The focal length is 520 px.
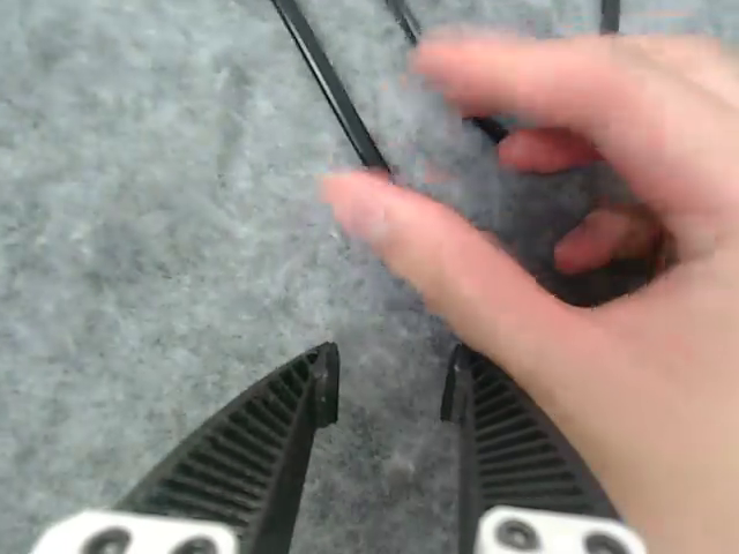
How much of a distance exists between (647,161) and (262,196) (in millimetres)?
86

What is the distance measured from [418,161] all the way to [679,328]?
0.252ft

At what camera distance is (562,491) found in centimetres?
8.5

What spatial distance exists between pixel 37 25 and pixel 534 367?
0.134m

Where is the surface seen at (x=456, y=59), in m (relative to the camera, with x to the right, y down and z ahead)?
(0.018, -0.052, 0.124)

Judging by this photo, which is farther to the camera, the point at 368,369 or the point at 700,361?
the point at 368,369

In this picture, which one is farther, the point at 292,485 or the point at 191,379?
the point at 191,379

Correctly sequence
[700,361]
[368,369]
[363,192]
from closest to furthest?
[700,361] → [363,192] → [368,369]

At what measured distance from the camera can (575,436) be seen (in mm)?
95

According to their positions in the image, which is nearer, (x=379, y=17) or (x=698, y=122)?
(x=698, y=122)

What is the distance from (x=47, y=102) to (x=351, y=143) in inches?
2.80

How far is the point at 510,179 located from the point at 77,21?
11.5cm

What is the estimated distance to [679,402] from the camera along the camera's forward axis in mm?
86

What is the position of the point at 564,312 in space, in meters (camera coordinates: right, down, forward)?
(0.035, 0.007, 0.101)

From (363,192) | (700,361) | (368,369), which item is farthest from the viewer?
(368,369)

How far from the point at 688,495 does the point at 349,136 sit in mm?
106

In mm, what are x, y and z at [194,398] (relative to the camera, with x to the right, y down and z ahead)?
(-45, 29, 126)

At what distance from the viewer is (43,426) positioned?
4.65 inches

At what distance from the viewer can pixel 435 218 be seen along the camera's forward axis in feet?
0.342

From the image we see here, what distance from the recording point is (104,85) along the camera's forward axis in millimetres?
123

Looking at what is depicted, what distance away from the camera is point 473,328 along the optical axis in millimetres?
103

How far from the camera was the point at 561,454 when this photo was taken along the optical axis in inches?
3.61

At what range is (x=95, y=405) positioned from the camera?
0.396 ft
